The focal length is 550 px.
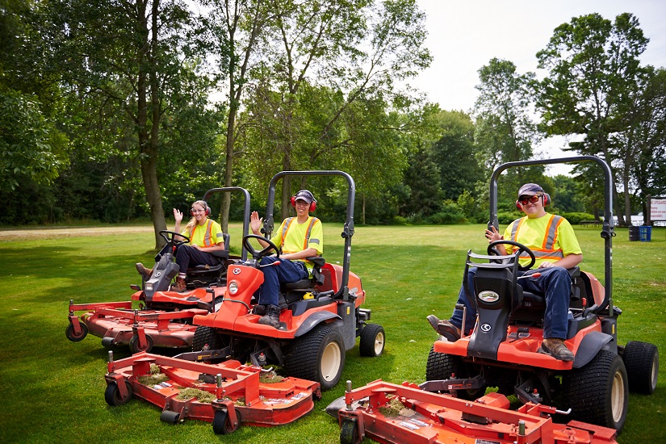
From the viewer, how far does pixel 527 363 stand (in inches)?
170

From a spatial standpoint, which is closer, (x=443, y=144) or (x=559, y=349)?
(x=559, y=349)

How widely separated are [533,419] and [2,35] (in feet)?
73.6

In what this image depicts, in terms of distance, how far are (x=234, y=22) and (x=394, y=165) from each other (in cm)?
1052

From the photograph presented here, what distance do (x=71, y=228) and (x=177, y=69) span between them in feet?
104

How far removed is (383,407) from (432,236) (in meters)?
32.0

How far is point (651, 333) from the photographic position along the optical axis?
319 inches

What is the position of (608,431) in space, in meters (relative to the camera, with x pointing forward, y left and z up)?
(3.92, -1.98, -1.51)

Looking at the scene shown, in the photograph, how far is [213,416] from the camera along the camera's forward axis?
4617 millimetres

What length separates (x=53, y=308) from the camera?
10.6 metres

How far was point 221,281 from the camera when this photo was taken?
859 centimetres

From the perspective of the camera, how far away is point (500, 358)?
4.39 metres

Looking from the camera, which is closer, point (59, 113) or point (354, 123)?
point (59, 113)

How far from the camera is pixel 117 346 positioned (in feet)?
24.9

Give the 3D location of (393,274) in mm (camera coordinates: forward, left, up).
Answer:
(15812, -1756, -1534)

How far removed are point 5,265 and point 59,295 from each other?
7.44m

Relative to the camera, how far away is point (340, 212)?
186 feet

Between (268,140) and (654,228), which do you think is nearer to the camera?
(268,140)

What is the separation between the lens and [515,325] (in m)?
5.01

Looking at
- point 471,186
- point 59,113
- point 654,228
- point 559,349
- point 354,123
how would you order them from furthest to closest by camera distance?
point 471,186, point 654,228, point 354,123, point 59,113, point 559,349

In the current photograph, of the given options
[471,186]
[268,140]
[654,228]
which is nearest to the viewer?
[268,140]

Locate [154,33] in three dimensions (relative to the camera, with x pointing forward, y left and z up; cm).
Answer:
(1888, 618, 653)

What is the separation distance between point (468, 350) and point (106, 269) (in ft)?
49.5
